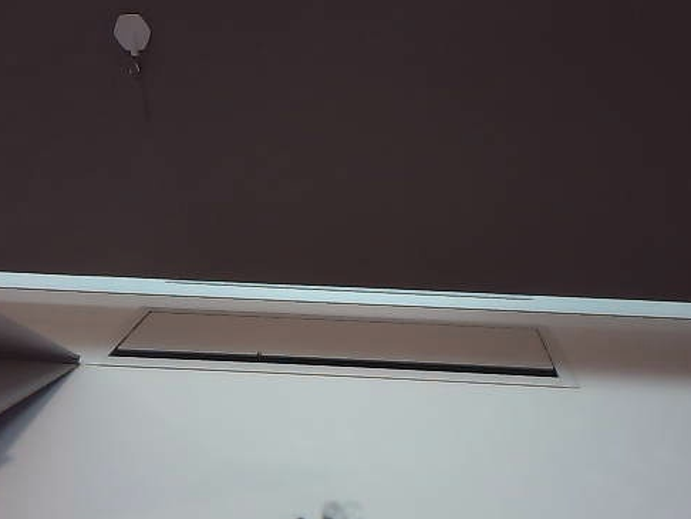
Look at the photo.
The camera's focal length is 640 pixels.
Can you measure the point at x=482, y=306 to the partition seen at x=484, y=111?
7.5 inches

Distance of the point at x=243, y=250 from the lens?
25.0 inches

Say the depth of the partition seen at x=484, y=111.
22.6 inches

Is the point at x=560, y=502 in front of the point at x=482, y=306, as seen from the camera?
yes

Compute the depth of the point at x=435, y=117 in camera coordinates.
22.8 inches

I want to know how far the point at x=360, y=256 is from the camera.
24.7 inches

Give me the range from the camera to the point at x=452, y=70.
22.2 inches

